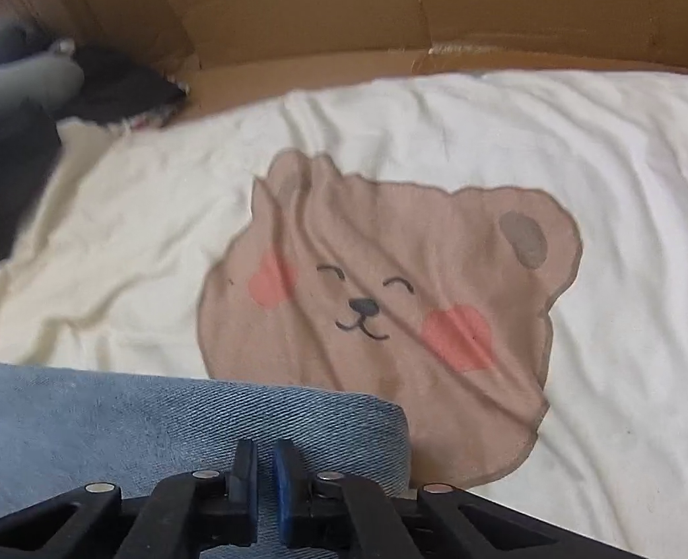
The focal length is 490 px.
depth to the spot at (225, 290)	27.7 cm
viewer distance to the spot at (307, 510)	8.7 cm
nearer of the spot at (587, 484) and the spot at (545, 544)	the spot at (545, 544)
distance between the spot at (225, 290) and the spot at (545, 544)	23.4 cm
3D dist the spot at (638, 366) to the spot at (630, 28)	29.8 cm
depth of the spot at (638, 366)	18.7 cm
est. distance the spot at (307, 510) to the spot at (95, 533)	4.0 cm
